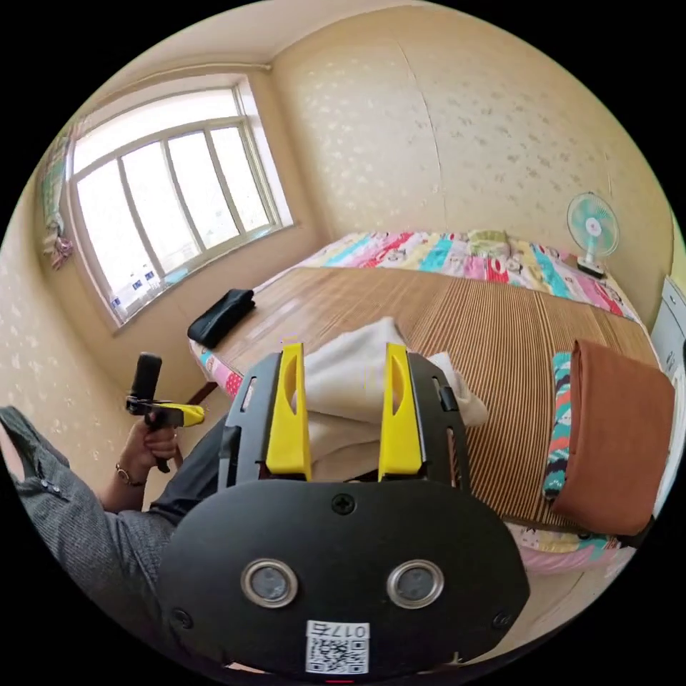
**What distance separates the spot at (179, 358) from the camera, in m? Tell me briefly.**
Looking through the camera, the spot at (179, 358) is about 1.42 m away.

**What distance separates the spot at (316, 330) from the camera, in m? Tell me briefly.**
Looking through the camera, the spot at (316, 330) is about 0.78 m away.

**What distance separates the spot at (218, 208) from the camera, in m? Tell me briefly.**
Looking through the camera, the spot at (218, 208) is about 1.48 m away.

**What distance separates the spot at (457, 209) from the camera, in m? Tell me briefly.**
Looking through the camera, the spot at (457, 209) is about 1.23 m away.

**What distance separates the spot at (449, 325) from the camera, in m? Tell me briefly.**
Looking through the camera, the spot at (449, 325) is about 0.62 m away.

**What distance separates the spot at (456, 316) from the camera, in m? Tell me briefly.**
Looking through the camera, the spot at (456, 316) is about 0.64 m away.

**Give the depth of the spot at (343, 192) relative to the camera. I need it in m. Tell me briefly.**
The depth of the spot at (343, 192) is 1.71 m.

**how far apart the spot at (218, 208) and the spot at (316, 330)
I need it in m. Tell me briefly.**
The spot at (316, 330) lies at a distance from the spot at (218, 208) of about 1.90 m.

